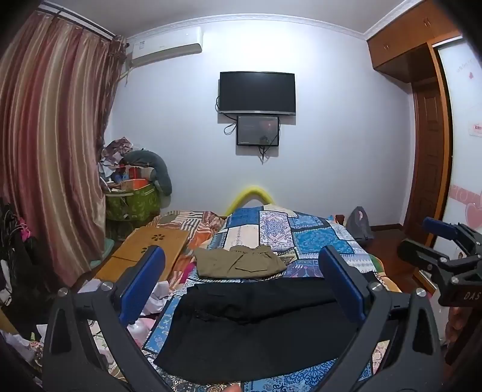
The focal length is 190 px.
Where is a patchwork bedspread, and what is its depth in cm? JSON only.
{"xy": [297, 236], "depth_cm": 90.2}
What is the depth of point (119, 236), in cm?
164.3
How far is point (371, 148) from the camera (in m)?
1.691
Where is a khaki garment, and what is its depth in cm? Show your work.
Pixel: (241, 261)
Edges: (196, 263), (282, 260)
Size in pixels = √((282 − 196)² + (263 − 260)²) = 86 px
True size ≈ 32.7 cm
Distance from the camera = focal length × true size / size in pixels = 190 × 32.7 / 86 = 72.2 cm
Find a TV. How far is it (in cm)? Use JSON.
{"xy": [261, 93], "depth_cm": 156.2}
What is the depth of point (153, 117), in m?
1.731
